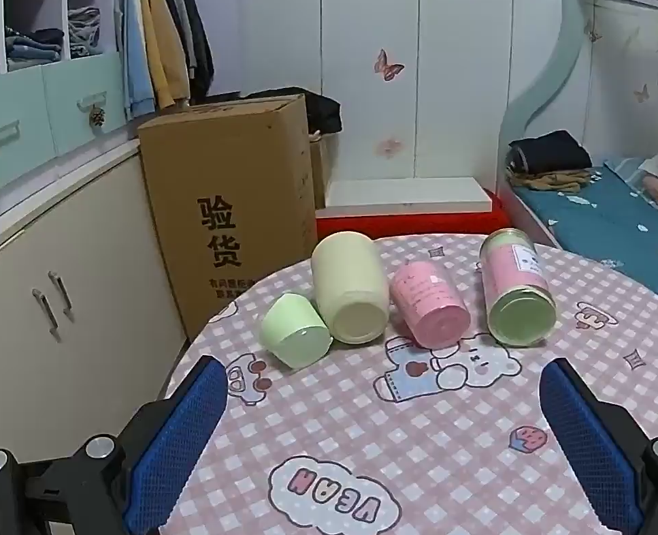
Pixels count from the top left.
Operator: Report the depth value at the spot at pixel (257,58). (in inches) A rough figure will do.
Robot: 62 in
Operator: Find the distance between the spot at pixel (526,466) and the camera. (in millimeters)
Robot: 262 mm
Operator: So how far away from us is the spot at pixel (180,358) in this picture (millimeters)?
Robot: 1365 mm
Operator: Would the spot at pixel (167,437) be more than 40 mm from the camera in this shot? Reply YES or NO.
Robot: YES
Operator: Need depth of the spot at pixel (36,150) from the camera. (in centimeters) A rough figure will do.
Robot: 78 cm
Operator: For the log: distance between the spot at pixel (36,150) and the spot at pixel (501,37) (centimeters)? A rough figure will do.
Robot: 169 cm
